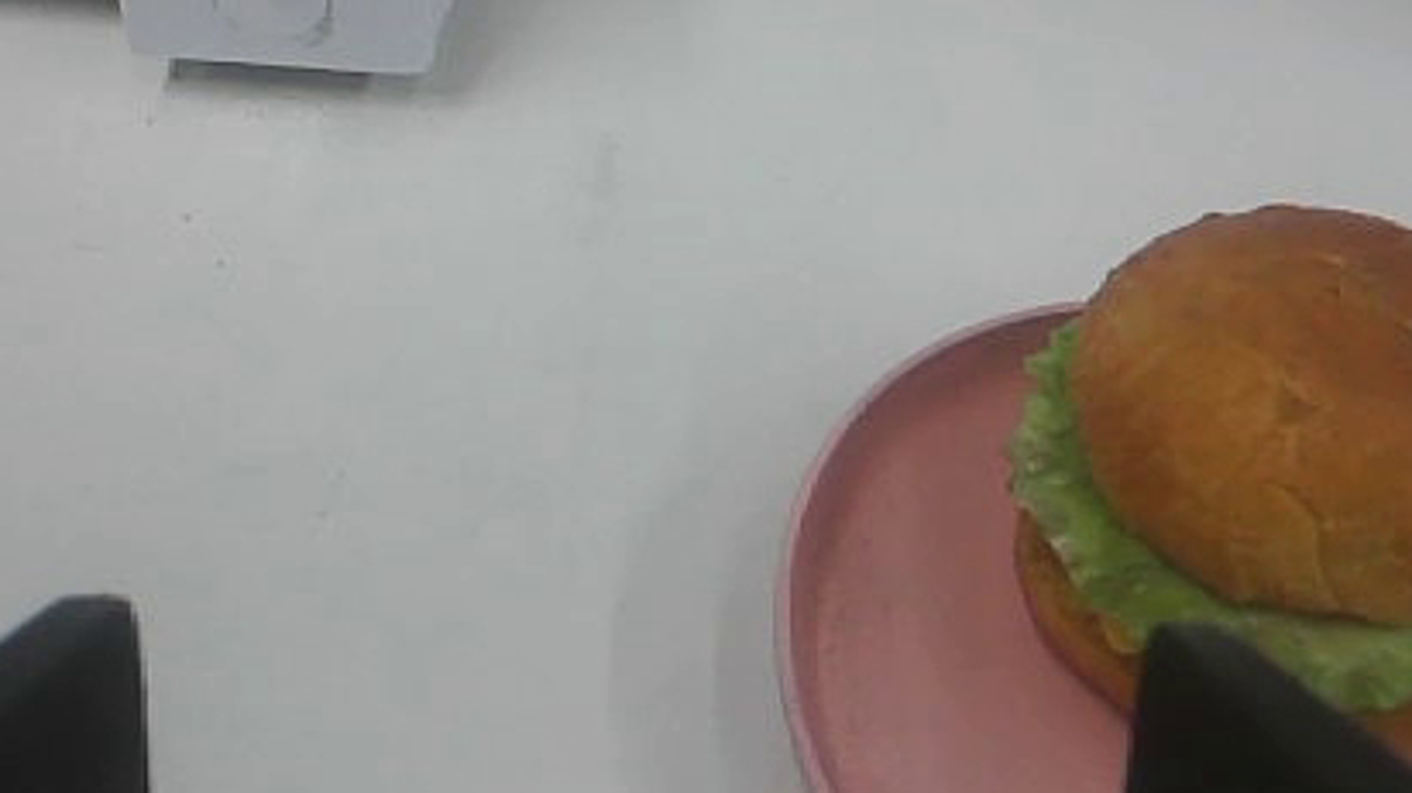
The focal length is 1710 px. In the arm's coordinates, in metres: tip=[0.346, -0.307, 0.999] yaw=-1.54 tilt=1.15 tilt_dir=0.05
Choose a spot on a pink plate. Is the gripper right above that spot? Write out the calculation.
Pink plate: at (932, 691)
Going straight down, the gripper lands: below the picture
Gap right in the picture ≈ 0.061 m
Gap up in the picture ≈ 0.145 m
Picture right, in the arm's axes = (cos(yaw), sin(yaw)) = (cos(-1.54), sin(-1.54)) = (0.031, -1.000)
Picture up, in the arm's axes = (-sin(yaw), cos(yaw)) = (1.000, 0.031)
Move = gap right × picture right + gap up × picture up = 0.061 × (0.031, -1.000) + 0.145 × (1.000, 0.031) = (0.147, -0.057) m
Target = tip + move = (0.346, -0.307) + (0.147, -0.057) = (0.493, -0.364) m
Distance to move = √(0.147² + (-0.057)²) = 0.158 m
Lined up (within 0.02 m)? 0.158 ≥ 0.02, so no
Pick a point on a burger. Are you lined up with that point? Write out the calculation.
Burger: at (1307, 447)
Going straight down, the gripper lands: below the picture
Gap right in the picture ≈ 0.125 m
Gap up in the picture ≈ 0.148 m
Picture right, in the arm's axes = (cos(yaw), sin(yaw)) = (cos(-1.54), sin(-1.54)) = (0.031, -1.000)
Picture up, in the arm's axes = (-sin(yaw), cos(yaw)) = (1.000, 0.031)
Move = gap right × picture right + gap up × picture up = 0.125 × (0.031, -1.000) + 0.148 × (1.000, 0.031) = (0.152, -0.120) m
Target = tip + move = (0.346, -0.307) + (0.152, -0.120) = (0.498, -0.427) m
Distance to move = √(0.152² + (-0.120)²) = 0.194 m
Lined up (within 0.02 m)? 0.194 ≥ 0.02, so no
